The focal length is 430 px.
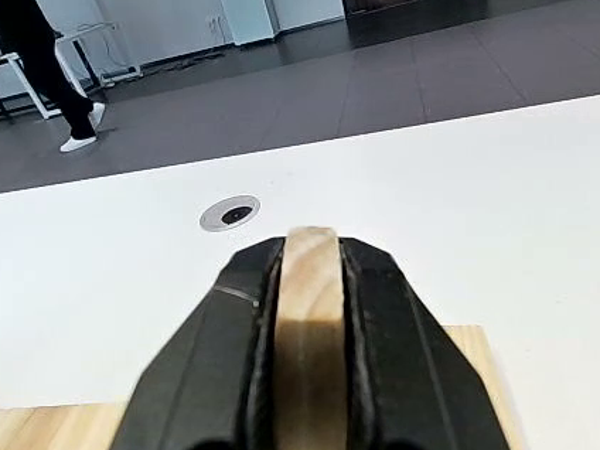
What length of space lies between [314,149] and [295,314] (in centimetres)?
42.0

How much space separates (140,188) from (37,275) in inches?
5.74

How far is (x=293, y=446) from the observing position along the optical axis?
0.244 ft

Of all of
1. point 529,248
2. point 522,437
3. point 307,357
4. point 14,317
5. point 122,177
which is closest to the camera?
point 307,357

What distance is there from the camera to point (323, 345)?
70 millimetres

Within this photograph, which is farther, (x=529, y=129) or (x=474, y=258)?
(x=529, y=129)

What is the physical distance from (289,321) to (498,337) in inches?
7.38

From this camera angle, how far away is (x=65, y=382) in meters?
0.28

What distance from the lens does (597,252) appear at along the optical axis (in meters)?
0.25

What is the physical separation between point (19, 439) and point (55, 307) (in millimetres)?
158

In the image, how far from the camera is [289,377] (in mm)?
71

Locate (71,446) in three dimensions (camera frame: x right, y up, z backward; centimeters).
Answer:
(-10.4, -10.1, -20.2)

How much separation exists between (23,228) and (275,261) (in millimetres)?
516

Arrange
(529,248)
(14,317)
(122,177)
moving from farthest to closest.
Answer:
1. (122,177)
2. (14,317)
3. (529,248)

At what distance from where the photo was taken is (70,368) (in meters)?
0.29

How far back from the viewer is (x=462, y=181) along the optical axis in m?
0.35

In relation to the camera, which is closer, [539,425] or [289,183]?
[539,425]

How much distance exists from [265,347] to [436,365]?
2.6cm

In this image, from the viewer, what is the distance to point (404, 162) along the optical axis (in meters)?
0.40

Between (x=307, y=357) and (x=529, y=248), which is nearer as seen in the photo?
(x=307, y=357)

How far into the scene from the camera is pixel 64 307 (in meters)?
0.35

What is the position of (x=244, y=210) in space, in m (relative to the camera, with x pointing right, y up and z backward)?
(-0.052, 0.014, -0.403)

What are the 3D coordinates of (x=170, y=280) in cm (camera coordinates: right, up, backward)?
(-10.1, -4.4, -34.1)
